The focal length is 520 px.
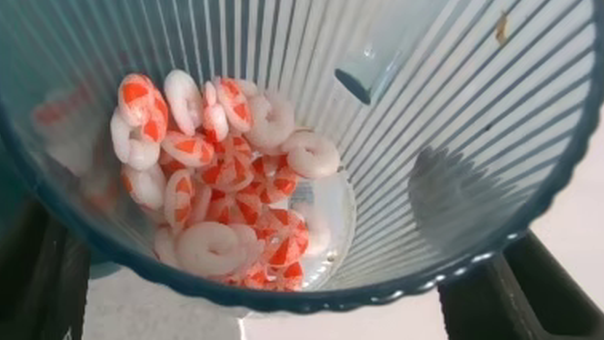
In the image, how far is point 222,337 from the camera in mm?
513

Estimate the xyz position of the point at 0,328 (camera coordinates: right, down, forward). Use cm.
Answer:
(-4.4, 2.3, 6.9)

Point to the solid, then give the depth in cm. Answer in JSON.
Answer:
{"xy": [219, 184], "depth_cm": 13.6}

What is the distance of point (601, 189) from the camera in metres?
0.440

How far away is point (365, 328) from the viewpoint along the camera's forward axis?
538mm

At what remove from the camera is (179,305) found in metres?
0.403

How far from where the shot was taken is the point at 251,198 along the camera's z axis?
0.139 meters

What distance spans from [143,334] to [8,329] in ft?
0.981

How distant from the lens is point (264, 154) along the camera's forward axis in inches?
5.68

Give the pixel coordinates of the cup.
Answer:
(427,72)

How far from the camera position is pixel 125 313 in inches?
12.59

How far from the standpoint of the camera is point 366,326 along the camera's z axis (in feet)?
1.765

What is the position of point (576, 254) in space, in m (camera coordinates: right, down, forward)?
(0.223, 0.071, 0.467)
